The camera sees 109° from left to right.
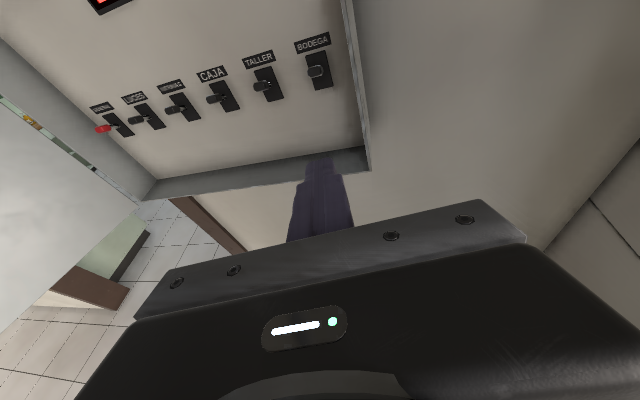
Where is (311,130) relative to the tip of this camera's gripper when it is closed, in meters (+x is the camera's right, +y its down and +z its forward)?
(-0.014, -0.079, 0.149)

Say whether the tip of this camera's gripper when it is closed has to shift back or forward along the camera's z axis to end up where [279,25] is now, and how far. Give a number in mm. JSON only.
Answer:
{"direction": "forward", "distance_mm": 57}

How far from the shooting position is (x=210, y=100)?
280 mm

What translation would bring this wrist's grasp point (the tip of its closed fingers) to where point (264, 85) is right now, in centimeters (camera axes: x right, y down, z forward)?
(-6.5, -10.8, 7.6)

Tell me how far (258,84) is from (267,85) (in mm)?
11

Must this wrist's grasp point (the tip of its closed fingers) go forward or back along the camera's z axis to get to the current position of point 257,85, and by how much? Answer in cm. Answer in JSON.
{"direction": "forward", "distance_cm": 7.6}

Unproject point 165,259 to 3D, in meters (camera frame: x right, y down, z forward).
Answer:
(-1.364, 0.525, 2.040)

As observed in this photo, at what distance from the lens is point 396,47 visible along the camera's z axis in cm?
29.3

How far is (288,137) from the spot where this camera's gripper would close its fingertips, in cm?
18.5

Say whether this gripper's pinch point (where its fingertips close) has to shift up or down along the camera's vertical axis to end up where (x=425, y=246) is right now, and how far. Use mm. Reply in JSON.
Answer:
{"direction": "down", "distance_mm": 34}

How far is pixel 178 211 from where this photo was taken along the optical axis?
2.458 metres

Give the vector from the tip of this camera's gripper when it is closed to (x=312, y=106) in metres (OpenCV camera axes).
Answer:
(-0.012, -0.102, 0.121)

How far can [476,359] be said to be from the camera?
0.122 ft

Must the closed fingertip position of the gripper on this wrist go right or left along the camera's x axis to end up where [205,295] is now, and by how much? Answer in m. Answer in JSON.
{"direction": "left", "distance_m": 0.036}

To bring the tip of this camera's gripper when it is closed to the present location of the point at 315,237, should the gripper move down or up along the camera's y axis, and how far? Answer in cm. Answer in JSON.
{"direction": "down", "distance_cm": 3.4}

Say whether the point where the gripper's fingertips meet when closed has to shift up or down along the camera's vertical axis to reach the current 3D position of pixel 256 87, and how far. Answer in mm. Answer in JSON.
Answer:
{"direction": "up", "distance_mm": 106}

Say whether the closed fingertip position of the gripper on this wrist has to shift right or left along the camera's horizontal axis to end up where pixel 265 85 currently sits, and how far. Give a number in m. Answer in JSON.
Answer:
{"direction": "left", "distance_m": 0.064}

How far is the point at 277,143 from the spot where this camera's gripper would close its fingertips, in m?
0.197
